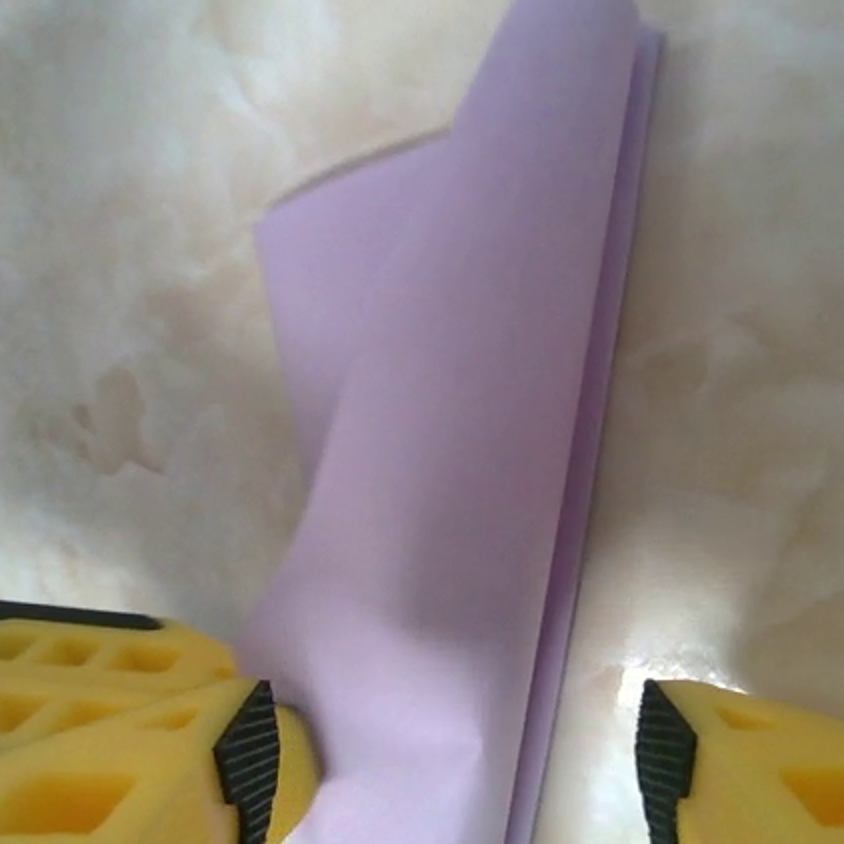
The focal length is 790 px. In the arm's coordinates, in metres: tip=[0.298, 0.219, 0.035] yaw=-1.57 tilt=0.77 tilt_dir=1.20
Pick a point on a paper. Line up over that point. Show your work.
Paper: pixel (447, 277)
Where the gripper would land: (584, 639)
Gap right in the image ≈ -0.020 m
Gap up in the image ≈ 0.051 m
Image right, in the arm's axes = (cos(yaw), sin(yaw)) = (cos(-1.57), sin(-1.57)) = (0.001, -1.000)
Image up, in the arm's axes = (-sin(yaw), cos(yaw)) = (1.000, 0.001)
Move = gap right * image right + gap up * image up = -0.020 * (0.001, -1.000) + 0.051 * (1.000, 0.001) = (0.051, 0.020) m
Goal = tip + move = (0.298, 0.219) + (0.051, 0.020) = (0.349, 0.239) m
Length of the move = sqrt(0.051^2 + 0.020^2) = 0.055 m
Lined up already (within 0.02 m)? 0.055 >= 0.02, so no
